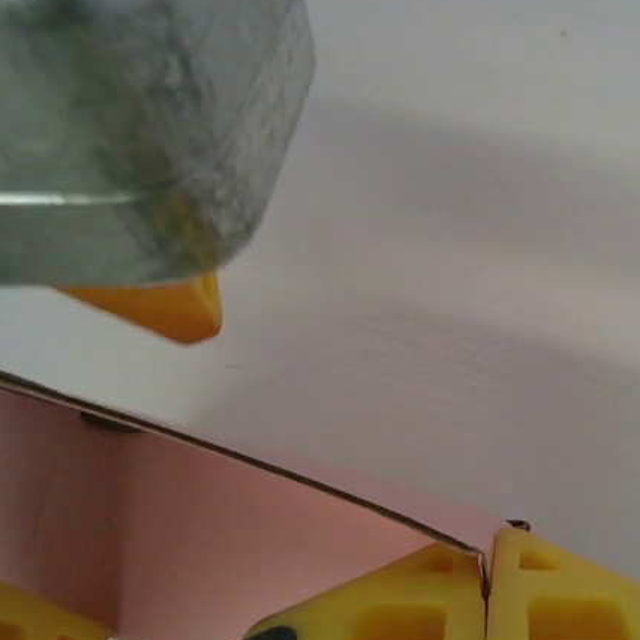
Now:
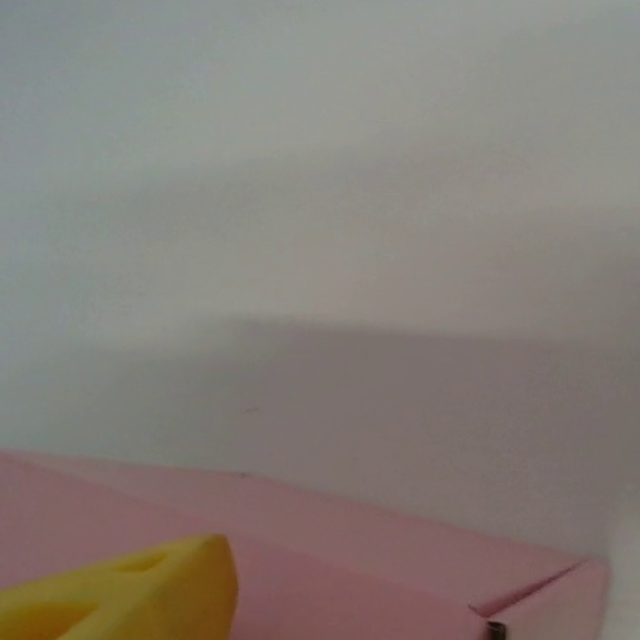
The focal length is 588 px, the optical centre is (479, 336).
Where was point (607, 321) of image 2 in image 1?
[602, 382]
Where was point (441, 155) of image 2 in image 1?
[488, 203]
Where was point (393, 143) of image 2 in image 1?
[447, 179]
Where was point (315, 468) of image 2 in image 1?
[293, 439]
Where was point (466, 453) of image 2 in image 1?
[448, 462]
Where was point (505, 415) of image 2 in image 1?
[493, 438]
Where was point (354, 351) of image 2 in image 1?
[362, 344]
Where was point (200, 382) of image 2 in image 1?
hidden
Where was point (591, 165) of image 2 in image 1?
[616, 253]
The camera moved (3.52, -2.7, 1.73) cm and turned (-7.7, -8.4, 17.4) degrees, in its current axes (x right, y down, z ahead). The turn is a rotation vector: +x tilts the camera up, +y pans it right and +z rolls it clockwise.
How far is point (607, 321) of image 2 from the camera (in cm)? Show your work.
Match in image 1: (602, 382)
Lens distortion: small
Without the rotation = (602, 382) rotated by (7.7, 8.4, -17.4) degrees = (691, 250)
Parallax in x = 691 − 607 = 84 px
Pixels from centre = 691 − 479 = 212 px
Depth = (focal length × move right − pixels from centre × move ahead) ÷ parallax = (588 × 3.52 − 212 × 1.73) ÷ 84 = (2069.76 − 366.76) ÷ 84 = 1703 ÷ 84 = 20.3 cm
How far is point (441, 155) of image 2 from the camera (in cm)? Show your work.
Match in image 1: (488, 203)
Lens distortion: small
Without the rotation = (488, 203) rotated by (7.7, 8.4, -17.4) degrees = (521, 107)
Parallax in x = 521 − 441 = 80 px
Pixels from centre = 521 − 479 = 42 px
Depth = (focal length × move right − pixels from centre × move ahead) ÷ parallax = (588 × 3.52 − 42 × 1.73) ÷ 80 = (2069.76 − 72.66) ÷ 80 = 1997.1 ÷ 80 = 25.0 cm
